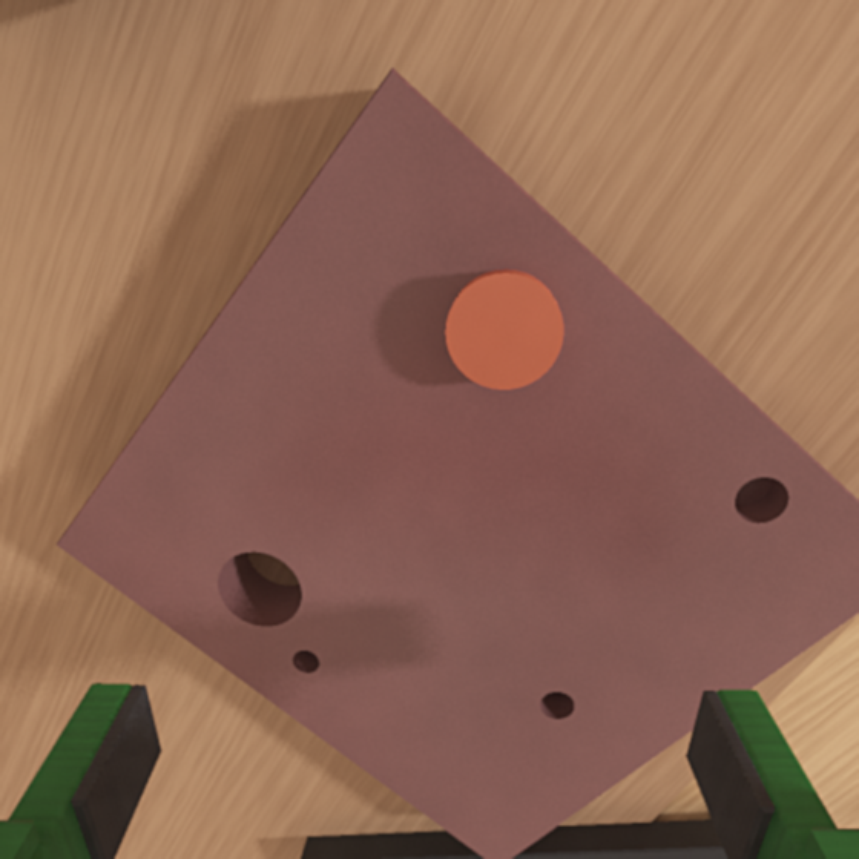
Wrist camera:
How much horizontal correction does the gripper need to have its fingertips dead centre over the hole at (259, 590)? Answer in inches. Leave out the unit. 1.7
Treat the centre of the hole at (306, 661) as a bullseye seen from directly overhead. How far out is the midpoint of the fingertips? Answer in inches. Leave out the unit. 1.5
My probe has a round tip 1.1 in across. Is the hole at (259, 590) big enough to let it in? No.
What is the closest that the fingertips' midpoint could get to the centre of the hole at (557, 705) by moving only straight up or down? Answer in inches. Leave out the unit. 1.5
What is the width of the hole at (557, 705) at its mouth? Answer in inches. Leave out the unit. 0.3
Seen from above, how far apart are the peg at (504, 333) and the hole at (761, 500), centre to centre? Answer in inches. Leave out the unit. 2.4
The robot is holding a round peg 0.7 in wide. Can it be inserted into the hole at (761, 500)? No.
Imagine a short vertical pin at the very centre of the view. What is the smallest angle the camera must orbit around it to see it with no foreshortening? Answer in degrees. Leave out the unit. 70
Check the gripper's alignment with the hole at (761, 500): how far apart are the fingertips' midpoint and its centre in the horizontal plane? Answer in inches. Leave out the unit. 2.7
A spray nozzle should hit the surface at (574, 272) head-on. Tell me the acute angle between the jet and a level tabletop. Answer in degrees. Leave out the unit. 90
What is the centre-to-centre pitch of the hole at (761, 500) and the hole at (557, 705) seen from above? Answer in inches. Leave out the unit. 2.5
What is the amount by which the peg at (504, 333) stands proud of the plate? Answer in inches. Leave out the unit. 0.3
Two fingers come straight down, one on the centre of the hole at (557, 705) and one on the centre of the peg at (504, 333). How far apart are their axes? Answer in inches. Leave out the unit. 3.5
